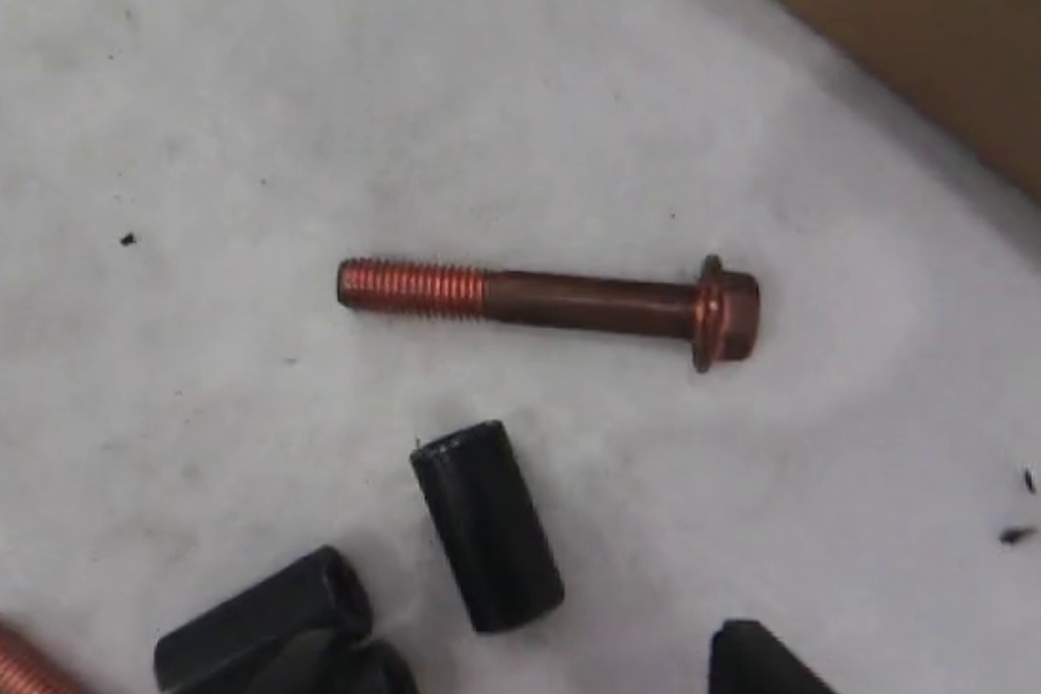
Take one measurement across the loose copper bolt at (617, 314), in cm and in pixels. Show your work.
Physical span ≈ 6.0 cm
Edge pixels: (414, 316), (759, 314)
Span in the image = √((759 - 414)² + (316 - 314)²) = 345 px
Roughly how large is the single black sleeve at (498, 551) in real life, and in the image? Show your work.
Physical span ≈ 3.5 cm
Edge pixels: (453, 432), (525, 622)
Span in the image = √((525 - 453)² + (622 - 432)²) = 203 px
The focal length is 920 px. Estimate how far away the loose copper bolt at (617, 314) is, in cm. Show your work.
Distance from the camera = focal length · physical span / span in the image = 920 · 6.0 / 345 = 16.0 cm
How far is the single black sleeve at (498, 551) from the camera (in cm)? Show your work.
Distance from the camera = focal length · physical span / span in the image = 920 · 3.5 / 203 = 15.9 cm
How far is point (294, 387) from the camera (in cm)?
16.6
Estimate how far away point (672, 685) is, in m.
0.17
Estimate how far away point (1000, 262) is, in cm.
16.8
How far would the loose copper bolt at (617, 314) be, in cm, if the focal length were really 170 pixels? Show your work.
Distance from the camera = focal length · physical span / span in the image = 170 · 6.0 / 345 = 3.0 cm
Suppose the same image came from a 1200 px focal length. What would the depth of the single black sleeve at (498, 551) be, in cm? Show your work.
Distance from the camera = focal length · physical span / span in the image = 1200 · 3.5 / 203 = 20.7 cm
